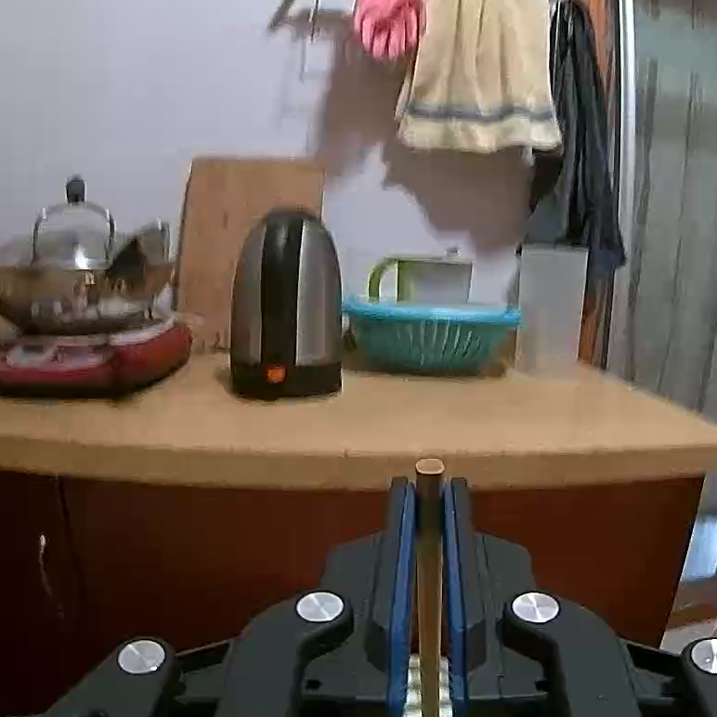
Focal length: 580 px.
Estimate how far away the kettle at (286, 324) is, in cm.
67.6
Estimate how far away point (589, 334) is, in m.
1.131
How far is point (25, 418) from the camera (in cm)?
50.3
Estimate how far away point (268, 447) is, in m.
0.514
